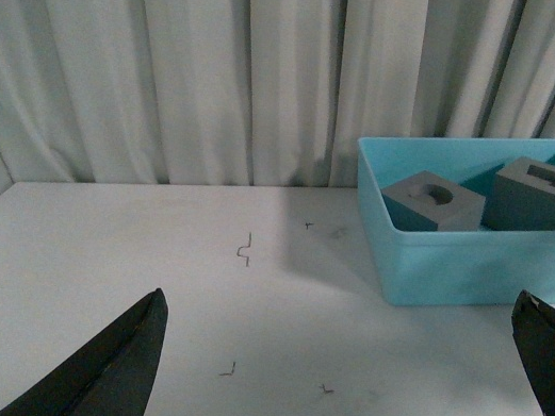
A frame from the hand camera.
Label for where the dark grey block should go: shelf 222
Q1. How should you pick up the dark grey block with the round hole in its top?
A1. Open your fingers wide enough to straddle it, come down from above without hitting the container's walls, and grip two opposite sides firmly.

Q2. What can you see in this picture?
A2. A light blue open container holding dark grey blocks sits on a pale surface with a few small dark marks, in front of a light curtain, with dark gripper fingers at the lower edges.

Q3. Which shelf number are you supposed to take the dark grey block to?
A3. Shelf 222

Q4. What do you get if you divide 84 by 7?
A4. 84 divided by 7 is 12.

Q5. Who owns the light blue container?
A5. I can't tell who owns it from a photo.

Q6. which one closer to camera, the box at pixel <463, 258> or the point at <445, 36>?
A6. box at pixel <463, 258>

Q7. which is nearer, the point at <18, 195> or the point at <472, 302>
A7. point at <472, 302>

